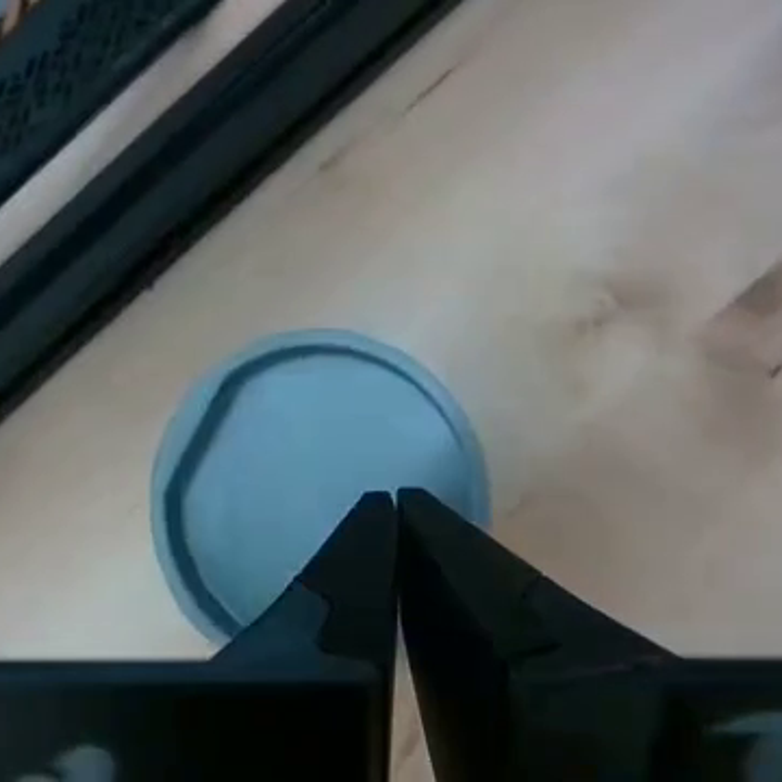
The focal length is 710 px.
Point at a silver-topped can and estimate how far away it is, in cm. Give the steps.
Pixel: (318, 470)
Opposite edges: (154, 532), (450, 397)
Size in pixels = √((450 − 154)² + (532 − 397)²) = 325 px
Physical size ≈ 6.2 cm
Depth = focal length × physical size ÷ size in pixels = 710 × 6.2 ÷ 325 = 13.5 cm
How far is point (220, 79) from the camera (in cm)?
16.0
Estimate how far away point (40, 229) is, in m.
0.165
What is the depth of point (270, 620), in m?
0.065
